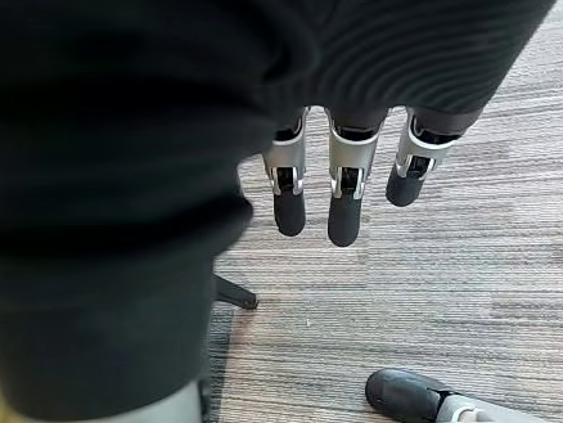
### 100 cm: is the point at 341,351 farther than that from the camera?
no

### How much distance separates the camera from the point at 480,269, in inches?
about 20.0 in

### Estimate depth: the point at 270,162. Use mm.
about 136 mm

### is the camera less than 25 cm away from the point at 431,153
yes

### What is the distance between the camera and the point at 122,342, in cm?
about 5.1 cm

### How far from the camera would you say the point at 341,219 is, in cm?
about 18.0 cm

